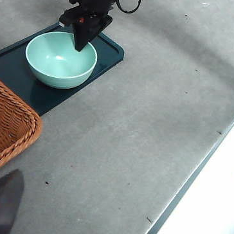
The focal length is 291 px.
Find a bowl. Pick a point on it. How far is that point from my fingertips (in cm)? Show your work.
Where the fingertips would meet: pixel (135, 175), depth: about 12.3 cm
Bowl: pixel (60, 59), depth: about 56.6 cm
Forward = object depth - fingertip depth = 56.6 - 12.3 = 44.3 cm
Right of the fingertips: about -14.1 cm
Down from the fingertips: about -11.9 cm
Straight-line distance = sqrt(forward^2 + right^2 + down^2) = sqrt(44.3^2 + (-14.1)^2 + (-11.9)^2) = 48.0 cm
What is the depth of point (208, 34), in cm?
73.6
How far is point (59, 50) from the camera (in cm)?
56.1
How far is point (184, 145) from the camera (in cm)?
51.8
